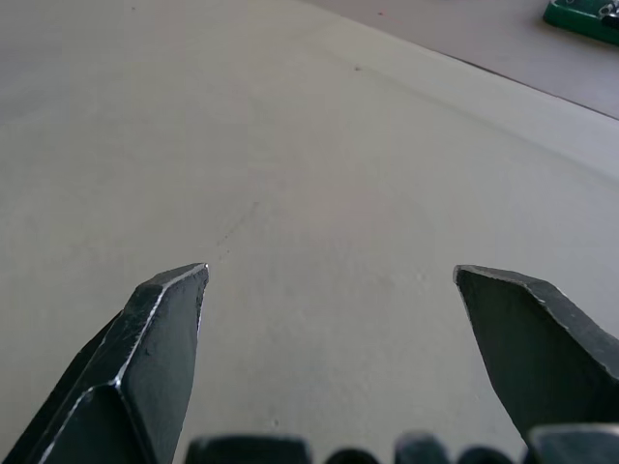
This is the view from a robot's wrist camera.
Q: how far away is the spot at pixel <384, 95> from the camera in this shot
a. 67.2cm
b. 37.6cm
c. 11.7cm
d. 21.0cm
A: d. 21.0cm
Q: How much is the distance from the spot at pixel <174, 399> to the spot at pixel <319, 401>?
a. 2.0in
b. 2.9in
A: a. 2.0in
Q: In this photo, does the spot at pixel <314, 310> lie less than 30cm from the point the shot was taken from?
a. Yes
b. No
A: a. Yes
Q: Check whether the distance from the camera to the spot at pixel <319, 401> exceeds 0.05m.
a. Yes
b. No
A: a. Yes
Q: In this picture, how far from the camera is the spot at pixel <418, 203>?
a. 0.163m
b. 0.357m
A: a. 0.163m
